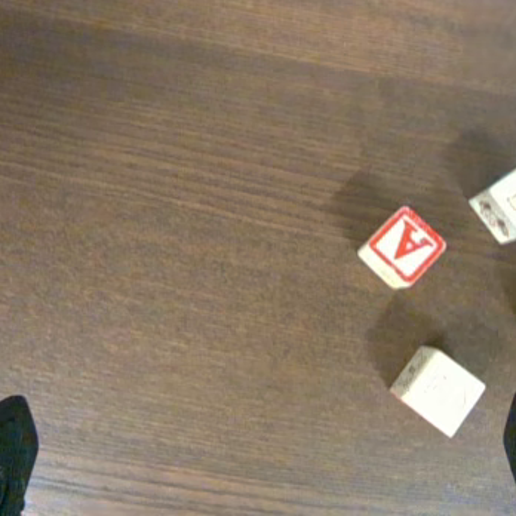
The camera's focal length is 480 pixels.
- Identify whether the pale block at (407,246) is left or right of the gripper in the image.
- Right
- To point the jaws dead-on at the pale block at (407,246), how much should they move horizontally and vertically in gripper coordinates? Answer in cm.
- Right: 6.7 centimetres and down: 3.3 centimetres
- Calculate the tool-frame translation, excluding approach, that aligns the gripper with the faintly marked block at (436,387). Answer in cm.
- Right: 7.9 centimetres and down: 9.0 centimetres
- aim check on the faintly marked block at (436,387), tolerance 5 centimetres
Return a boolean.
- False
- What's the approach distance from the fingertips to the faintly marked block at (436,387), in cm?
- 11.0 centimetres
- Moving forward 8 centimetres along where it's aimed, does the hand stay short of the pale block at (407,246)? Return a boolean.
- True
